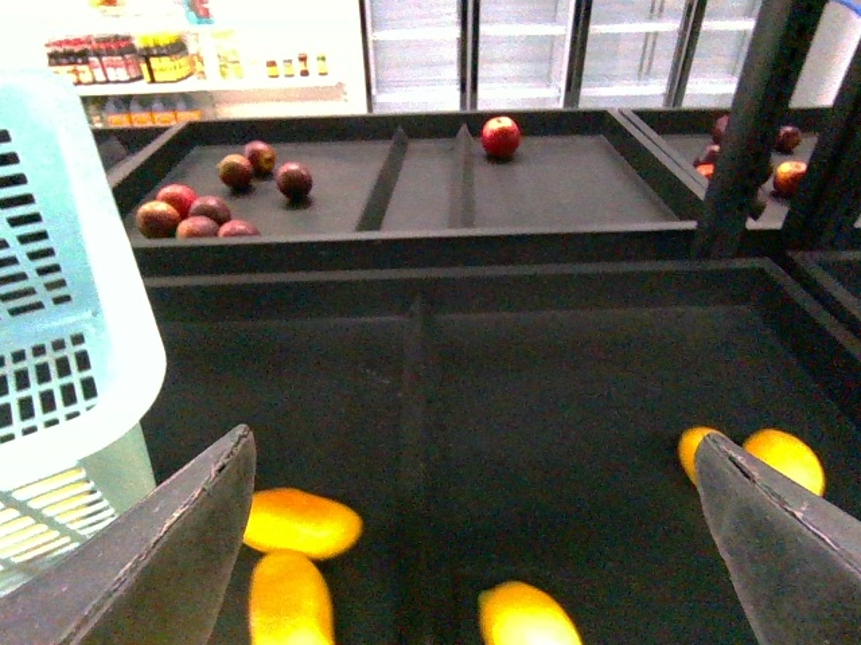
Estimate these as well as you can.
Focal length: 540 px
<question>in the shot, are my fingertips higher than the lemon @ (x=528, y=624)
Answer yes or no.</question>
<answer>Yes.</answer>
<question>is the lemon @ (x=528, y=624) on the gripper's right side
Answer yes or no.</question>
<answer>Yes.</answer>
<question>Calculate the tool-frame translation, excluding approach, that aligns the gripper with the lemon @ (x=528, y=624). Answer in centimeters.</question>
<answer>6.1 cm to the right; 30.6 cm down.</answer>
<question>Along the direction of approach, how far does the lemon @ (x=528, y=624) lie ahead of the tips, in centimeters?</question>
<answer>14.9 cm.</answer>
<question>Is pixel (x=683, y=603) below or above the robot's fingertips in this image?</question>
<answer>Below.</answer>
